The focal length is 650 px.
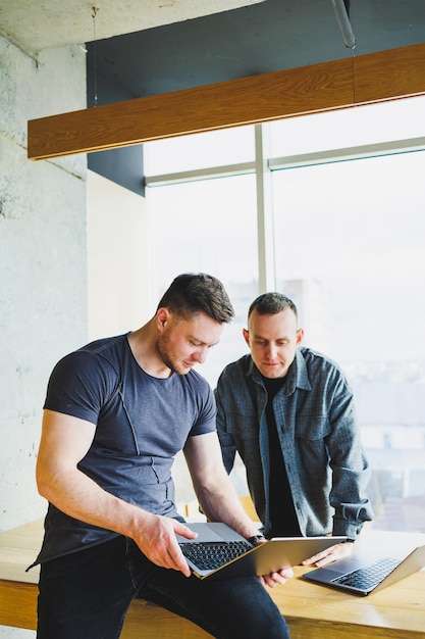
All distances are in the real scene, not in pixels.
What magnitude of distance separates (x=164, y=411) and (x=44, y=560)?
560 millimetres

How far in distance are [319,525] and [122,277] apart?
269 cm

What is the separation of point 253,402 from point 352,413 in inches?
15.7

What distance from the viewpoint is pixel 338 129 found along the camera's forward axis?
15.5ft

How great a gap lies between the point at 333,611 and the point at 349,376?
9.74ft

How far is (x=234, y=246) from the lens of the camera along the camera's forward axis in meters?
5.08

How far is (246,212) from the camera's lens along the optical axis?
5.07m

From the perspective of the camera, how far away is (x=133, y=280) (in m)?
4.91

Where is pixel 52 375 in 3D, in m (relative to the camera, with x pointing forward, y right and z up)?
(1.92, -0.47, -0.16)

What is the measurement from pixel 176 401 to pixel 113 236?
271 cm

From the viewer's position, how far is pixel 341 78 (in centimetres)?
264

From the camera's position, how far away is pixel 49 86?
3.58 m

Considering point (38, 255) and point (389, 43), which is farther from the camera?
point (389, 43)

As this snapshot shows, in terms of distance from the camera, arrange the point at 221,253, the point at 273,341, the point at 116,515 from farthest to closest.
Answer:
the point at 221,253 → the point at 273,341 → the point at 116,515

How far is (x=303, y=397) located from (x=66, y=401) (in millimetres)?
1063

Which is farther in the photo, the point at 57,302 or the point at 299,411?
the point at 57,302

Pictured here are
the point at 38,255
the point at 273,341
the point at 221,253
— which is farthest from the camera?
the point at 221,253

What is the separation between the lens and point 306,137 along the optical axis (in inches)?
190

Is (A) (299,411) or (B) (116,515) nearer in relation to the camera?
(B) (116,515)

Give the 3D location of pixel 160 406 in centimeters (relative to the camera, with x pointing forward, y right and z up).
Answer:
(207, -17, -28)

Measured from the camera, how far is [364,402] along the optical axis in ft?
15.2

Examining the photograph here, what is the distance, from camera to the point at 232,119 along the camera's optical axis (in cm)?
282

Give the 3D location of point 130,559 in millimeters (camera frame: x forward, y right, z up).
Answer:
(1901, -238, -701)
